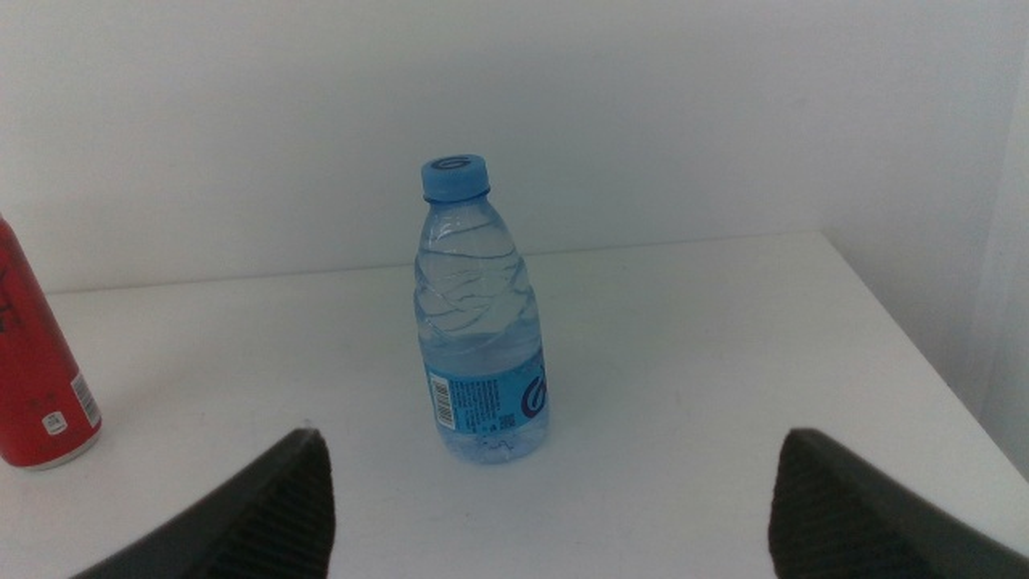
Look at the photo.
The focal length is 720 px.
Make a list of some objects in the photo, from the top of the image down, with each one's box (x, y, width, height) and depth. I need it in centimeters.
- blue plastic water bottle: [413, 154, 135, 309], 35.4 cm
- red soda can: [0, 216, 101, 254], 43.1 cm

